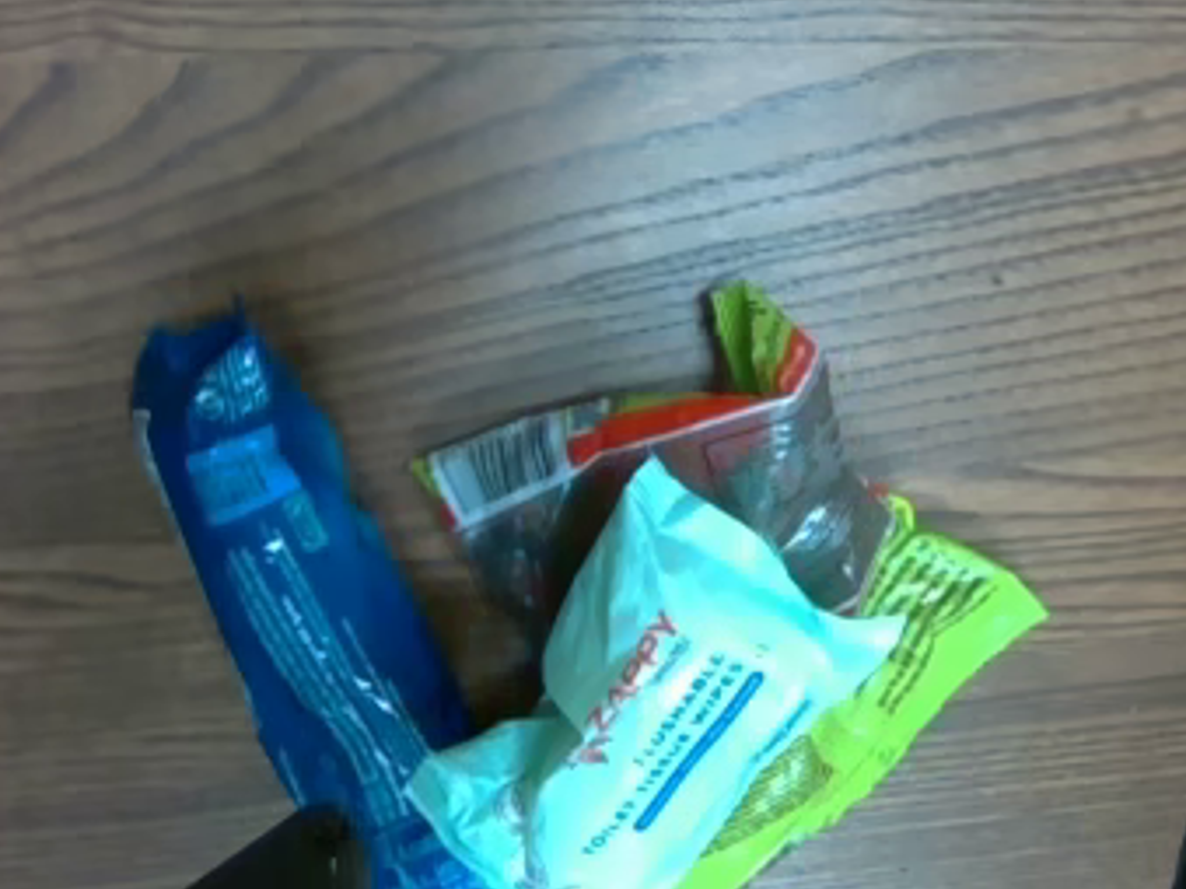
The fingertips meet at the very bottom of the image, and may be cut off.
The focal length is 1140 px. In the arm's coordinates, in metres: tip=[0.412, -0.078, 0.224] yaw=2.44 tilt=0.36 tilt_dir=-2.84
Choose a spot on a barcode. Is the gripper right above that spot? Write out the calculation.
Barcode: pixel (505, 463)
Where the gripper would land: (605, 504)
Gap right in the picture ~ -0.022 m
Gap up in the picture ~ 0.001 m
Picture right, in the arm's axes = (cos(yaw), sin(yaw)) = (cos(2.44), sin(2.44)) = (-0.764, 0.645)
Picture up, in the arm's axes = (-sin(yaw), cos(yaw)) = (-0.645, -0.764)
Move = gap right * picture right + gap up * picture up = -0.022 * (-0.764, 0.645) + 0.001 * (-0.645, -0.764) = (0.016, -0.015) m
New position = tip + move = (0.412, -0.078) + (0.016, -0.015) = (0.428, -0.093) m
Length of the move = sqrt(0.016**2 + (-0.015)**2) = 0.022 m
Lined up (within 0.02 m)? 0.022 >= 0.02, so no
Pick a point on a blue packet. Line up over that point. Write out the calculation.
Blue packet: pixel (323, 631)
Where the gripper would land: (605, 504)
Gap right in the picture ~ -0.067 m
Gap up in the picture ~ -0.037 m
Picture right, in the arm's axes = (cos(yaw), sin(yaw)) = (cos(2.44), sin(2.44)) = (-0.764, 0.645)
Picture up, in the arm's axes = (-sin(yaw), cos(yaw)) = (-0.645, -0.764)
Move = gap right * picture right + gap up * picture up = -0.067 * (-0.764, 0.645) + (-0.037) * (-0.645, -0.764) = (0.075, -0.015) m
New position = tip + move = (0.412, -0.078) + (0.075, -0.015) = (0.487, -0.093) m
Length of the move = sqrt(0.075**2 + (-0.015)**2) = 0.076 m
Lined up before moving (within 0.02 m)? 0.076 >= 0.02, so no
